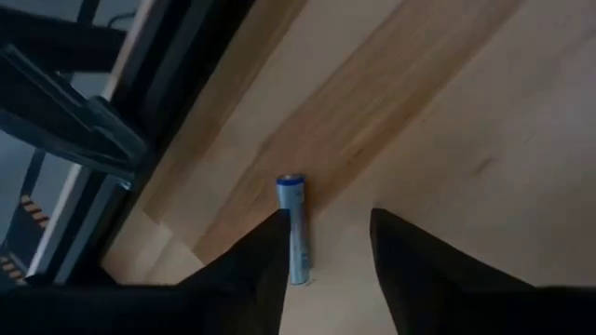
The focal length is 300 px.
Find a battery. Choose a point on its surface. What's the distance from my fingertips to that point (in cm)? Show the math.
Where the fingertips would meet: pixel (328, 222), depth ~ 11.0 cm
Battery: pixel (291, 181), depth ~ 11.2 cm
Forward = object depth - fingertip depth = 11.2 - 11.0 = 0.2 cm
Right of the fingertips ~ -1.3 cm
Down from the fingertips ~ -1.5 cm
Straight-line distance = sqrt(forward**2 + right**2 + down**2) = sqrt(0.2**2 + (-1.3)**2 + (-1.5)**2) = 2.0 cm
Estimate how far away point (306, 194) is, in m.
0.114
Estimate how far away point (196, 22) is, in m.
0.095
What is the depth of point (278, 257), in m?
0.080
